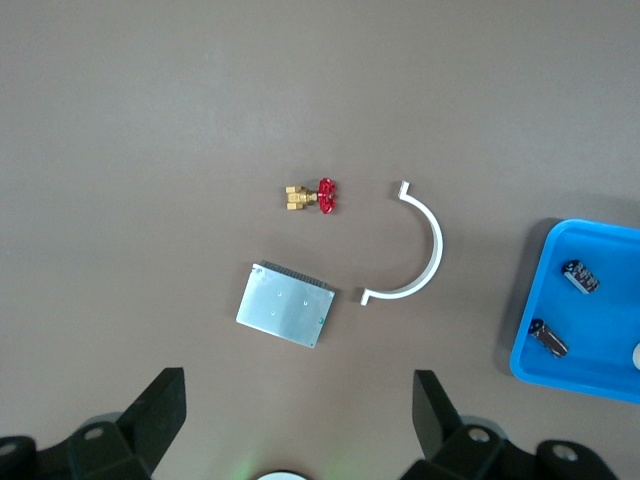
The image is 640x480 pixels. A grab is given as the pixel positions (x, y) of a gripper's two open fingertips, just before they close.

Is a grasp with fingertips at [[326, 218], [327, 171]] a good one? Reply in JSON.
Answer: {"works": true}

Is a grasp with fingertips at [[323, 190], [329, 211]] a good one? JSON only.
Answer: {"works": false, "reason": "finger_hits_object"}

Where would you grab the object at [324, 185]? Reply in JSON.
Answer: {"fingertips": [[312, 195], [340, 195]]}

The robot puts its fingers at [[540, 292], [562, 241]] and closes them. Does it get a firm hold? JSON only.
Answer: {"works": false, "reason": "slips"}

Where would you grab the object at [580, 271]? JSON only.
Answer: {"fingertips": [[558, 284], [586, 263]]}

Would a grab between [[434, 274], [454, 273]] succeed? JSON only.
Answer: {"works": false, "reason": "misses"}

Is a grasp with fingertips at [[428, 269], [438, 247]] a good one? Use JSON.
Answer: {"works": false, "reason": "too_narrow"}

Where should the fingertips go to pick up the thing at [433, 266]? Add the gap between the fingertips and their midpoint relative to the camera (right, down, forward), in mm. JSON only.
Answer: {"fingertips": [[423, 255], [442, 262]], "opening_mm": 31, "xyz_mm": [170, 23, 599]}

